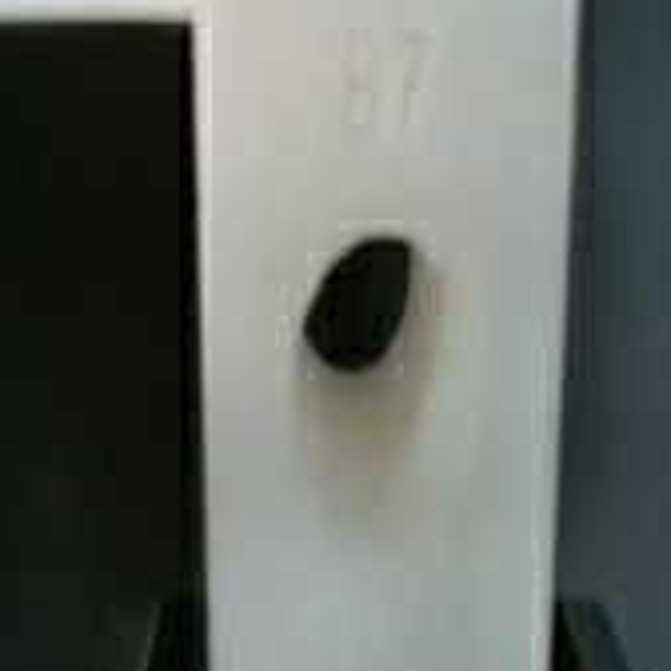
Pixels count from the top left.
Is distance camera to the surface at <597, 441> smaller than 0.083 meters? No.
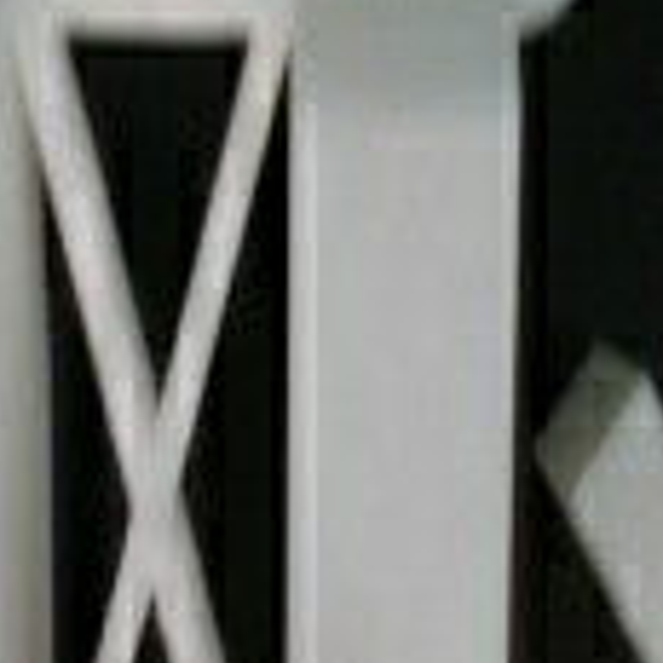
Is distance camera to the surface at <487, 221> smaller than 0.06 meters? No.
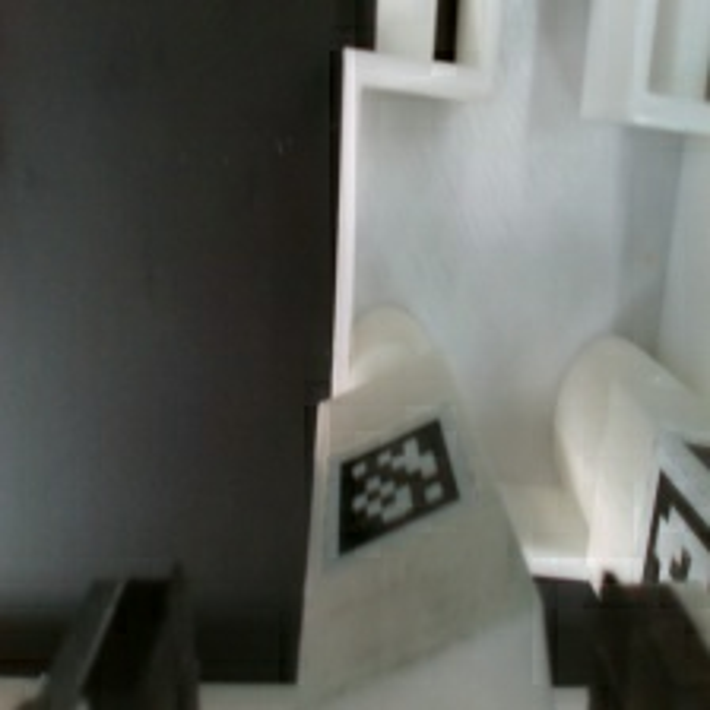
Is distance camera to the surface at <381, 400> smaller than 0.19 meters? Yes.
